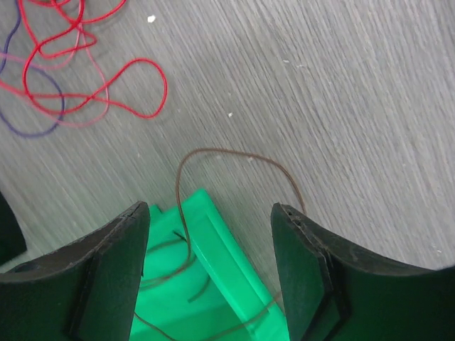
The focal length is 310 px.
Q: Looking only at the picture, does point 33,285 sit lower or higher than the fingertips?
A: lower
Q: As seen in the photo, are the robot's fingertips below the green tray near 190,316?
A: no
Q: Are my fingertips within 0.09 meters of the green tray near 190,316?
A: no
